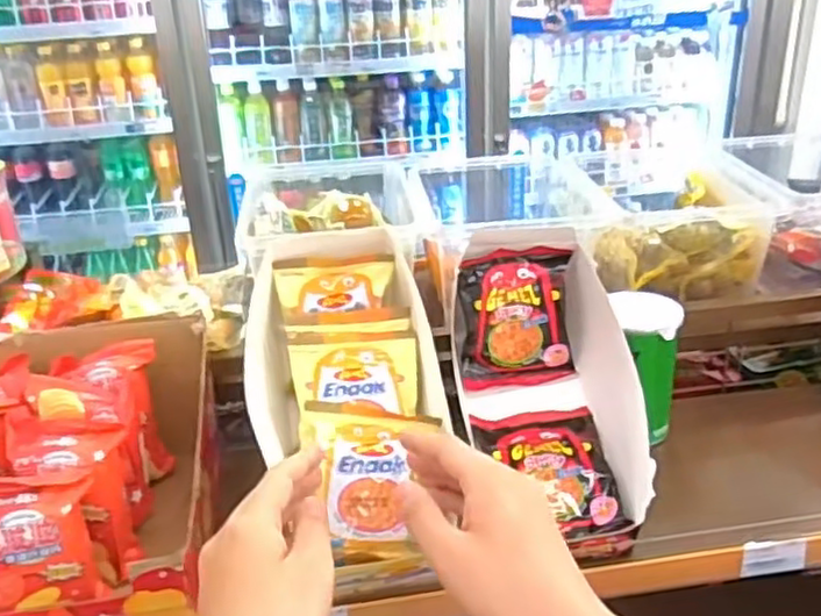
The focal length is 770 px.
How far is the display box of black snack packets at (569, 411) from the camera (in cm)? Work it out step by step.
Edge pixels: (520, 228), (579, 558)
True size ≈ 23.9 cm
Size in pixels = √((579 − 520)² + (558 − 228)²) = 335 px
Depth = focal length × true size ÷ size in pixels = 770 × 23.9 ÷ 335 = 54.9 cm
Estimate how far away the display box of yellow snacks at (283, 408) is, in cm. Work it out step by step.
Edge pixels: (312, 232), (384, 597)
True size ≈ 26.8 cm
Size in pixels = √((384 − 312)² + (597 − 232)²) = 372 px
Depth = focal length × true size ÷ size in pixels = 770 × 26.8 ÷ 372 = 55.5 cm
